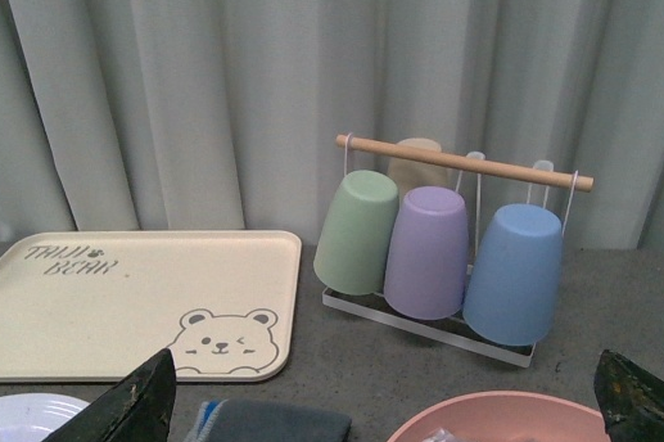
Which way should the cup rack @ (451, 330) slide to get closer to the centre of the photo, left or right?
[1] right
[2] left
[2]
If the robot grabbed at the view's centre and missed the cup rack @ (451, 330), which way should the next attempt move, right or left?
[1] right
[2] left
[1]
